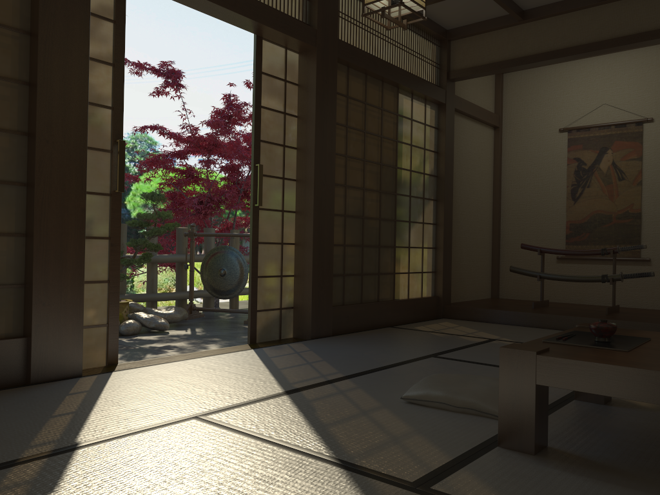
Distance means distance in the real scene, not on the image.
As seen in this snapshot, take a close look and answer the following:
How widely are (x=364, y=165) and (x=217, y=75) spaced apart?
6755 millimetres

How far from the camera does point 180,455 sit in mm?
1861

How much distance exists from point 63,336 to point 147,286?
3.64 m

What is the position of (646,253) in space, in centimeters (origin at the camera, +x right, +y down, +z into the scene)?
(332, 6, 600)

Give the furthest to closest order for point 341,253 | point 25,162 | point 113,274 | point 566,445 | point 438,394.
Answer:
1. point 341,253
2. point 113,274
3. point 25,162
4. point 438,394
5. point 566,445

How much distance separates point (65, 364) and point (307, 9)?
309cm

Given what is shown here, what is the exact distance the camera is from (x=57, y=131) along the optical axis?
9.38 ft

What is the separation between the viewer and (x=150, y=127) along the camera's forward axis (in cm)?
786

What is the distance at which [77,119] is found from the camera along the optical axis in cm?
293

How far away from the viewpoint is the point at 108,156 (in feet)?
10.8

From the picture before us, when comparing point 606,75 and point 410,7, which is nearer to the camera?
point 410,7

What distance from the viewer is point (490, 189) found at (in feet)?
22.9

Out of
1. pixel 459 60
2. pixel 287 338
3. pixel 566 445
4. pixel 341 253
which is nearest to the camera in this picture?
pixel 566 445

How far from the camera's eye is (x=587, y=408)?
2523mm

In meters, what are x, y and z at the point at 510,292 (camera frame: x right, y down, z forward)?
(2.19, 0.55, 6.94)

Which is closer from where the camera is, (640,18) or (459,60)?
(640,18)

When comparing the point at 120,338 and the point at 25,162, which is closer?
the point at 25,162

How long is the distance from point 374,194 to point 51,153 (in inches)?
114

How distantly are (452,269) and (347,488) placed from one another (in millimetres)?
4796

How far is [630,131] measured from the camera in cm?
610

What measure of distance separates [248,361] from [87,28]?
6.65ft

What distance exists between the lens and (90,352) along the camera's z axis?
3217 millimetres

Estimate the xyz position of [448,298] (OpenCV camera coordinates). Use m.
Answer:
(1.25, 0.54, 6.03)
